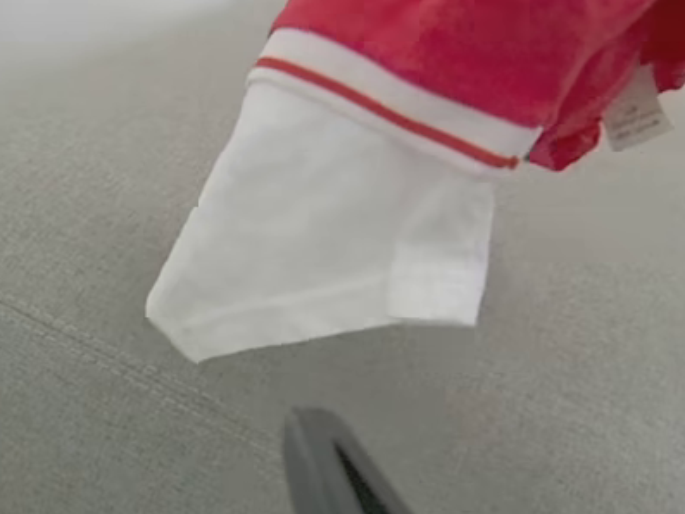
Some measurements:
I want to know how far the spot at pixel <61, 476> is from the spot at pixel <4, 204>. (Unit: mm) about 142 mm
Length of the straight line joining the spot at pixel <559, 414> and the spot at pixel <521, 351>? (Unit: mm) about 36 mm
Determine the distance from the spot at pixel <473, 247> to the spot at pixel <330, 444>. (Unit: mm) about 159 mm
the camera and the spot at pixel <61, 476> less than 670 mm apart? yes
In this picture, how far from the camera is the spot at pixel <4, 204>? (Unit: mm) about 399 mm
